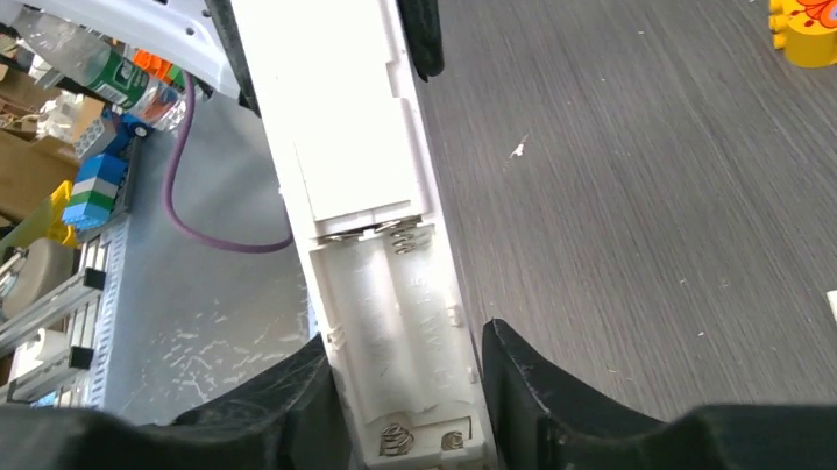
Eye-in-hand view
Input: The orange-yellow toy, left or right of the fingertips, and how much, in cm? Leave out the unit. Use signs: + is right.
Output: 22.9
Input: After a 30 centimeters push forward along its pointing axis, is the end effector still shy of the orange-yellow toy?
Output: no
